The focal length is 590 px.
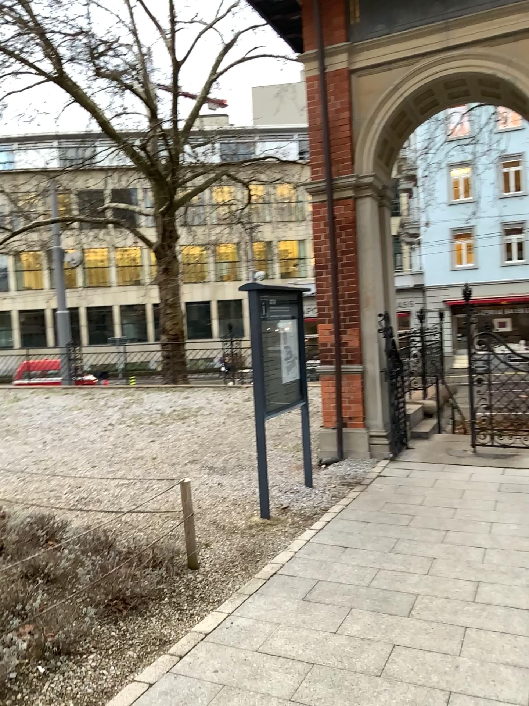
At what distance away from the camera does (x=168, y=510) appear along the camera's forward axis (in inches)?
188

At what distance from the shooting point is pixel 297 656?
8.89 feet

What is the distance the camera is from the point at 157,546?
3.55m

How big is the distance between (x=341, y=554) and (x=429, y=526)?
0.89 metres

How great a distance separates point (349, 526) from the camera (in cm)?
455

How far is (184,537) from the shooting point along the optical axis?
3.76 m

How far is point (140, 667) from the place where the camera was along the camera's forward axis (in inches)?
106

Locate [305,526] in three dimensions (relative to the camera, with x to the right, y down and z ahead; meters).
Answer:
(0.33, 1.43, 4.62)

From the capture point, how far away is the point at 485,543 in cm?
407

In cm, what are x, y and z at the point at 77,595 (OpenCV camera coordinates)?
(-98, 132, 309)

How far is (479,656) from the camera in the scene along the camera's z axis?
267 centimetres

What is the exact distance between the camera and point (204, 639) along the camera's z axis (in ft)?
9.51

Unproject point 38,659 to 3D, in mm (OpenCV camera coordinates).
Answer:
(-1058, 1477, 2762)

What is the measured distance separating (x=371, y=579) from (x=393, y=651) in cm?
81
